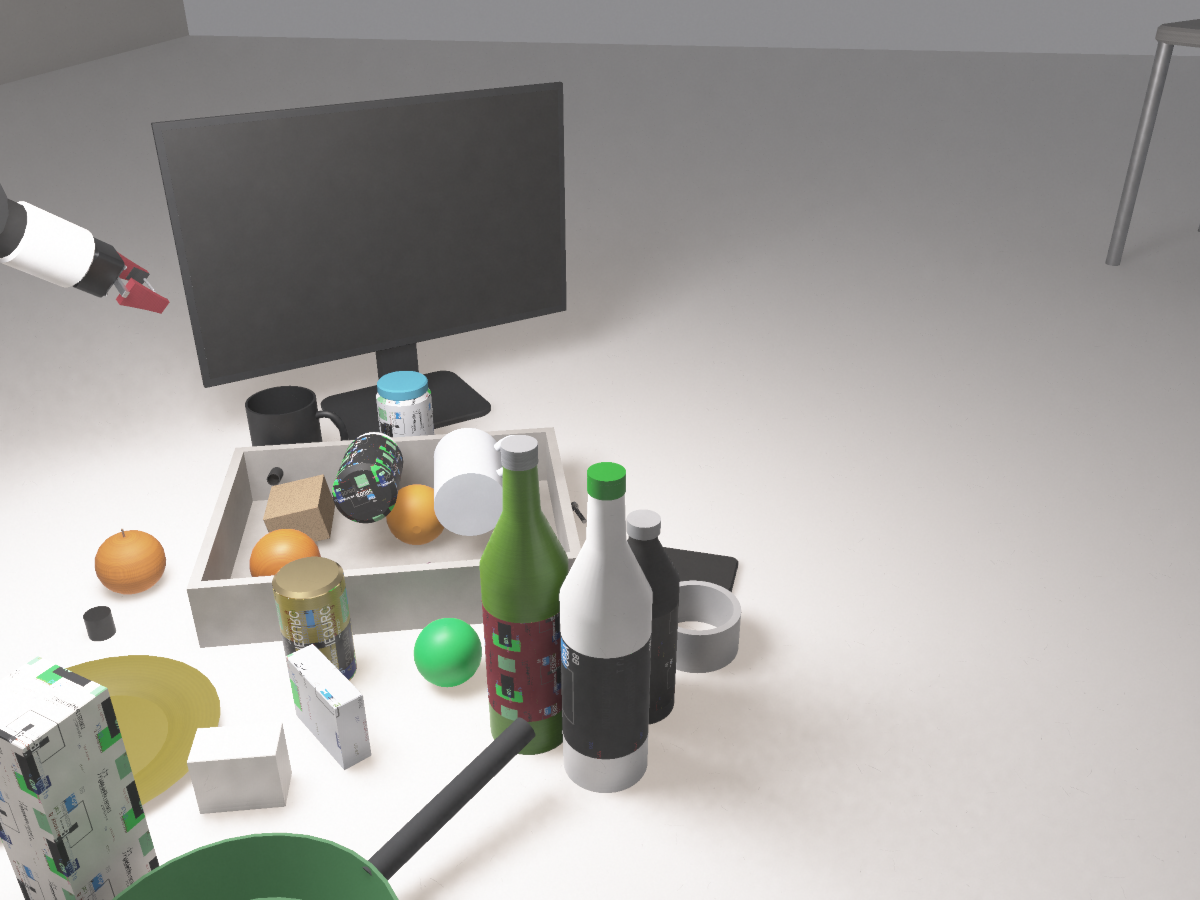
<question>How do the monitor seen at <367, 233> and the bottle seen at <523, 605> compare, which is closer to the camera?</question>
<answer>the bottle</answer>
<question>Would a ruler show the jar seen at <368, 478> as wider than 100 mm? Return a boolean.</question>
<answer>false</answer>
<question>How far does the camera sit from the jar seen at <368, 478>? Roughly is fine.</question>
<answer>about 1152 mm</answer>
